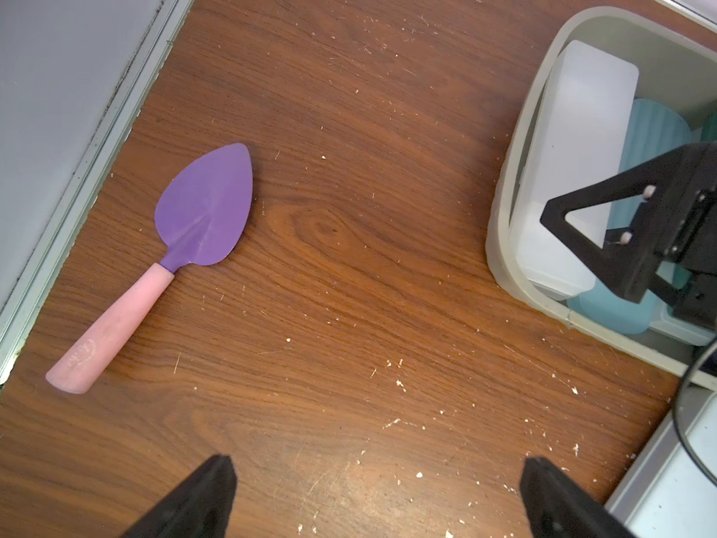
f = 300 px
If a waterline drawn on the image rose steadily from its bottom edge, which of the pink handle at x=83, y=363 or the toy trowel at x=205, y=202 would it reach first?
The pink handle.

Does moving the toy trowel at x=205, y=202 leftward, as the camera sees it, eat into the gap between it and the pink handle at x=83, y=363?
Yes.

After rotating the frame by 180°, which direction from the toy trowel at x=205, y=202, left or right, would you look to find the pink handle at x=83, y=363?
Right.

